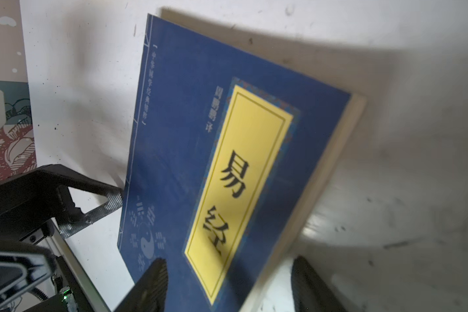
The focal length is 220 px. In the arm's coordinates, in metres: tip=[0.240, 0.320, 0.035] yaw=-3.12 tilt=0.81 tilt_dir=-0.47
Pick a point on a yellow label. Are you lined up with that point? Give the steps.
Yellow label: at (256, 124)
Going straight down, the gripper lands at: (236, 262)
Error right in the image ~ 0.010 m
Error up in the image ~ 0.058 m
Image right, in the arm's axes = (cos(yaw), sin(yaw)) = (cos(-3.12), sin(-3.12)) = (-1.000, -0.022)
Image up, in the arm's axes = (-sin(yaw), cos(yaw)) = (0.022, -1.000)
Move = error right * image right + error up * image up = 0.010 * (-1.000, -0.022) + 0.058 * (0.022, -1.000) = (-0.009, -0.058) m
Goal = tip + move = (0.240, 0.320) + (-0.009, -0.058) = (0.231, 0.262) m
Distance to move = sqrt((-0.009)**2 + (-0.058)**2) = 0.059 m
Lined up (within 0.02 m)? 0.059 >= 0.02, so no
